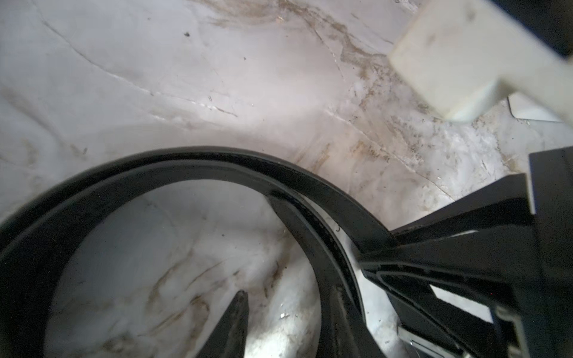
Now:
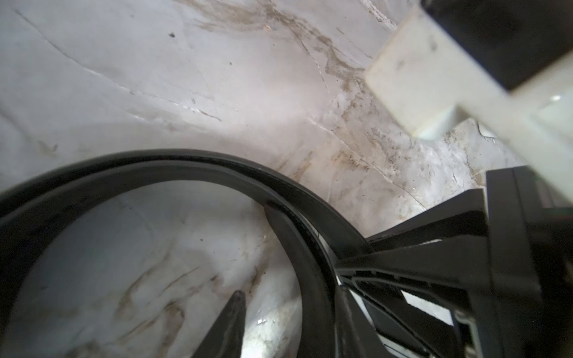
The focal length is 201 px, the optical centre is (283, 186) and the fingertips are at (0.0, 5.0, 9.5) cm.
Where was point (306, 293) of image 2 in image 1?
[323, 289]
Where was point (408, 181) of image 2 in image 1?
[432, 170]
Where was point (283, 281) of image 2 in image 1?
[304, 276]
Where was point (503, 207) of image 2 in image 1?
[552, 192]
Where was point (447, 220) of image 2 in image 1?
[483, 210]
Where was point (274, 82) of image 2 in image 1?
[288, 75]
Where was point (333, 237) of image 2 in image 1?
[355, 231]
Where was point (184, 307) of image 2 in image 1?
[209, 301]
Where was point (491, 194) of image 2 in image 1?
[536, 178]
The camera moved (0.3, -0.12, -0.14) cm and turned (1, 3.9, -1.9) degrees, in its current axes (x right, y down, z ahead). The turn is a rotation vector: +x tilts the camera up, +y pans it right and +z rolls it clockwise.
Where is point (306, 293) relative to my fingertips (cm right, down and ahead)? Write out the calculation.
Match in image 1: (323, 289)
Lens distortion: small
Corrected for the turn = (323, 289) rotated by (-1, -3.9, 1.9) degrees = (306, 293)
Shift in x = 306 - 306 = 0 px, too small to triangulate
Depth ~ 12.0 cm
Right of the camera ~ 1.4 cm
Down from the camera ~ 6.0 cm
Offset = (right, down, depth) - fingertips = (1.4, 6.0, 12.0) - (0.0, 5.0, 9.5) = (1.4, 1.0, 2.5) cm
Between the fingers? no
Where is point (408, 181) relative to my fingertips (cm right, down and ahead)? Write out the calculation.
Match in image 1: (432, 170)
Lens distortion: small
Corrected for the turn = (432, 170) rotated by (-1, -3.9, 1.9) degrees = (412, 179)
Shift in x = 412 - 408 = 4 px, too small to triangulate
Depth ~ 17.5 cm
Right of the camera = (x - centre x) * depth / focal length = (408 - 283) * 17.5 / 201 = 10.9 cm
Down from the camera = (y - centre y) * depth / focal length = (181 - 186) * 17.5 / 201 = -0.4 cm
Offset = (right, down, depth) - fingertips = (10.9, -0.4, 17.5) - (0.0, 5.0, 9.5) = (10.9, -5.4, 8.0) cm
Between the fingers? no
